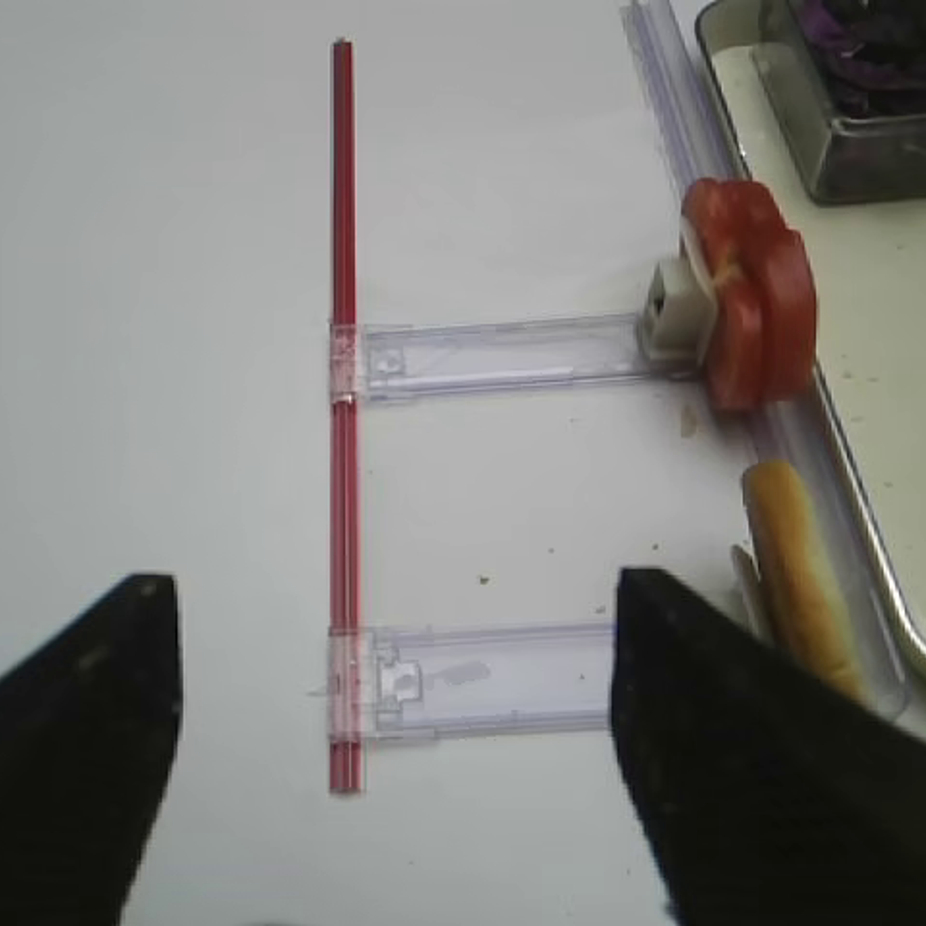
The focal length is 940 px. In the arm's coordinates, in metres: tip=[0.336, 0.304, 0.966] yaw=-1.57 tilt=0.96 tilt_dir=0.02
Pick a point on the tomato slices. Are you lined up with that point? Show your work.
Tomato slices: at (755, 290)
Spot straight below the gripper: (416, 868)
Error right in the picture ≈ 0.110 m
Error up in the picture ≈ 0.149 m
Picture right, in the arm's axes = (cos(yaw), sin(yaw)) = (cos(-1.57), sin(-1.57)) = (0.001, -1.000)
Picture up, in the arm's axes = (-sin(yaw), cos(yaw)) = (1.000, 0.001)
Move = error right × picture right + error up × picture up = 0.110 × (0.001, -1.000) + 0.149 × (1.000, 0.001) = (0.149, -0.110) m
New position = tip + move = (0.336, 0.304) + (0.149, -0.110) = (0.485, 0.194) m
Distance to move = √(0.149² + (-0.110)²) = 0.185 m
Lined up (within 0.02 m)? 0.185 ≥ 0.02, so no
